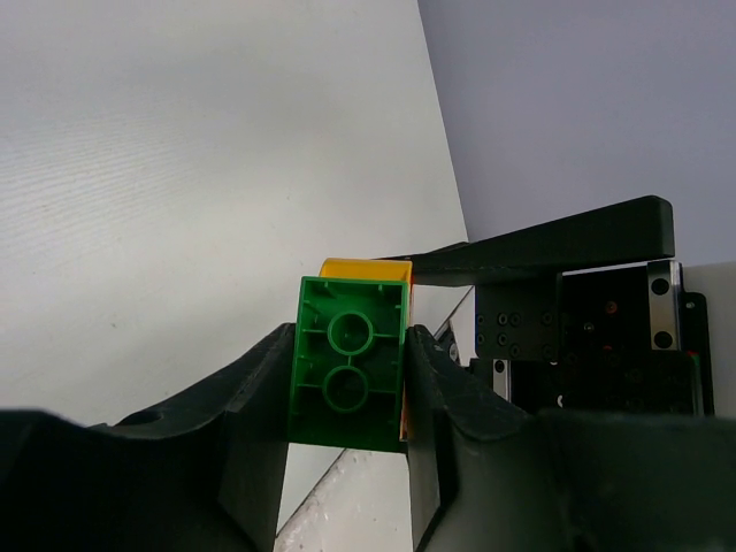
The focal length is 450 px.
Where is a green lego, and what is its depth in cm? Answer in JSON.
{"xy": [351, 321], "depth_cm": 13.3}
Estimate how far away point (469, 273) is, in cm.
18.4
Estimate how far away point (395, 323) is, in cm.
13.4
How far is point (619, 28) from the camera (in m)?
0.594
